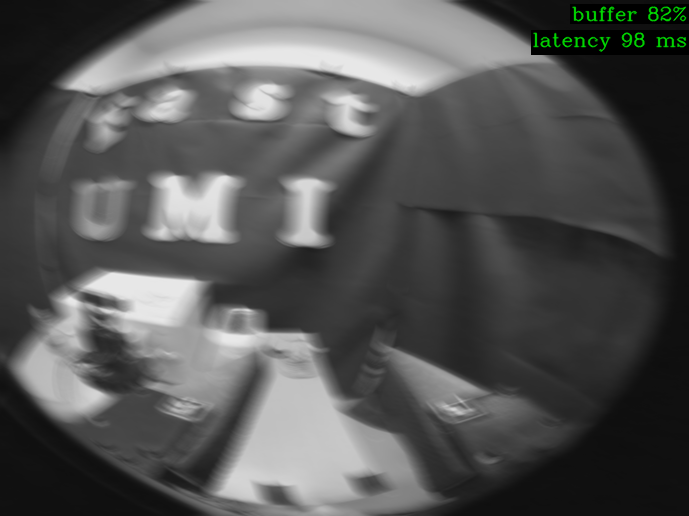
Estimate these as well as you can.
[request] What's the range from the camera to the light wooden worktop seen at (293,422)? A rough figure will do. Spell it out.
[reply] sixteen inches
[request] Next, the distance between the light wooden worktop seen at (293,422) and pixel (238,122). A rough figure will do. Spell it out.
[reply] forty-eight inches
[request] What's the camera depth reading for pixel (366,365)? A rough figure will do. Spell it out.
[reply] forty-six inches
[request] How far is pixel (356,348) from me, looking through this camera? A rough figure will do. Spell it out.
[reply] forty-four inches
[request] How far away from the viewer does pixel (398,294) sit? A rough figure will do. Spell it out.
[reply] forty-one inches
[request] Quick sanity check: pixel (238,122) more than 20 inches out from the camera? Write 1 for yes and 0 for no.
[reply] 1
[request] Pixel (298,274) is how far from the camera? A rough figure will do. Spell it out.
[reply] thirty-seven inches
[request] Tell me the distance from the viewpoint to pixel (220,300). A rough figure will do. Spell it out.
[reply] thirty-four inches
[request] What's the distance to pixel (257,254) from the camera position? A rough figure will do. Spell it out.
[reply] thirty-four inches
